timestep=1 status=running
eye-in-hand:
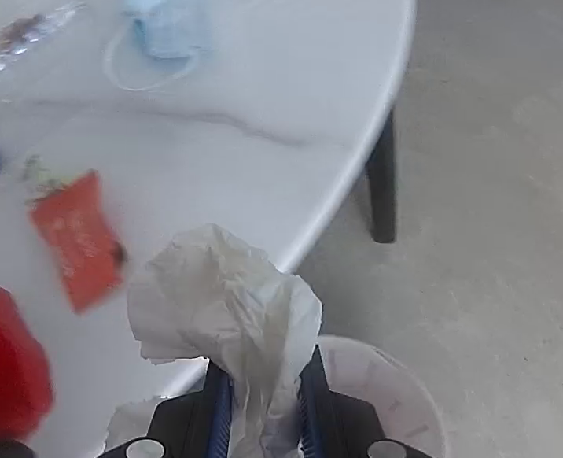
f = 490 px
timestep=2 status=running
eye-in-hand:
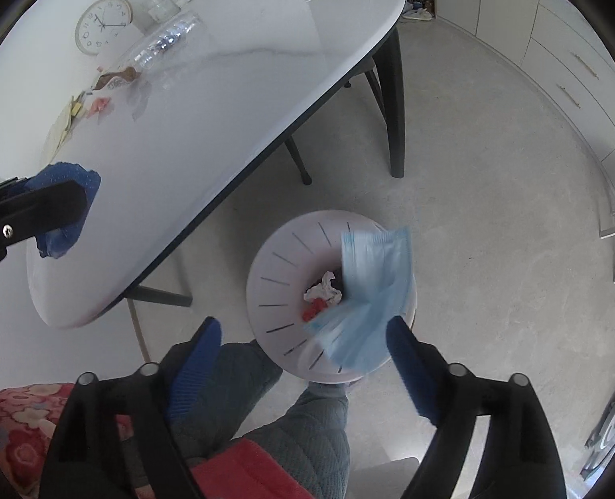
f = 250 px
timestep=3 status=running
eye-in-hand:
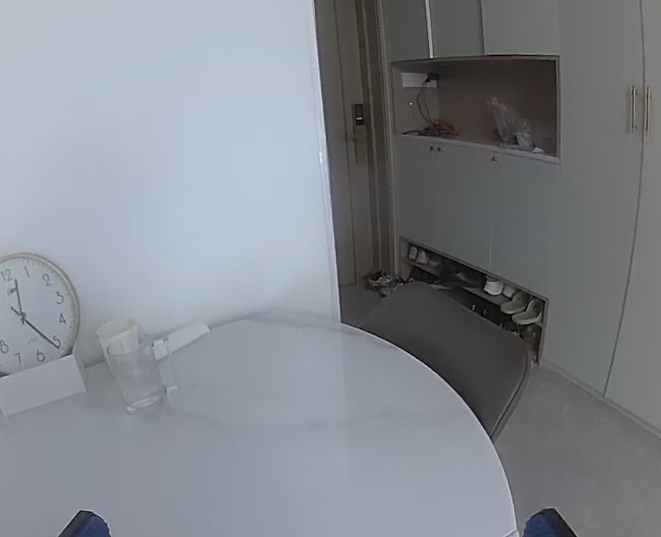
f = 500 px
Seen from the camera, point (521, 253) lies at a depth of 225 centimetres.
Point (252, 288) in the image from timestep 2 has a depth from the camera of 38 centimetres.
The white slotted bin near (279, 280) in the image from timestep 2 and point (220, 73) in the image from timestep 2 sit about 35 centimetres from each other.
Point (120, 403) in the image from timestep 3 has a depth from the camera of 87 centimetres.
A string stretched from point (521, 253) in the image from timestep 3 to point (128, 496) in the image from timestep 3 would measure 206 centimetres.
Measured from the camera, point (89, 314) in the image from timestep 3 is 100 centimetres away.
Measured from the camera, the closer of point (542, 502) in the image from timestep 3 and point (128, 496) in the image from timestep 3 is point (128, 496) in the image from timestep 3.
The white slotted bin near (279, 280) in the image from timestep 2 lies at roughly 45 centimetres from the camera.
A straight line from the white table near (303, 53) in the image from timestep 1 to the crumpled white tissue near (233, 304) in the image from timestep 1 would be 30 centimetres long.
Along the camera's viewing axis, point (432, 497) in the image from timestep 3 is 60 centimetres out.
